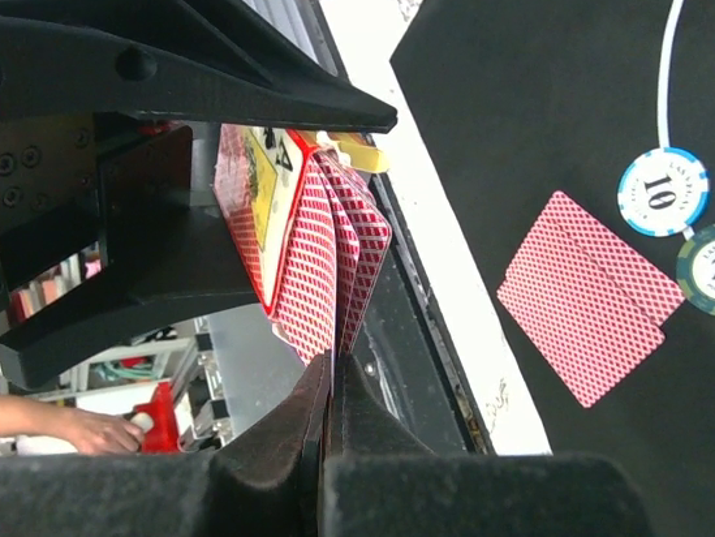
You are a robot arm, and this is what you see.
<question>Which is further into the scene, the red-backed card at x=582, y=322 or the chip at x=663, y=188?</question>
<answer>The red-backed card</answer>
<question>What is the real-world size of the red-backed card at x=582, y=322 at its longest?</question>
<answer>9.0 centimetres</answer>
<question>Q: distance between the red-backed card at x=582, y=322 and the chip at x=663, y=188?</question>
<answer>7.9 centimetres</answer>
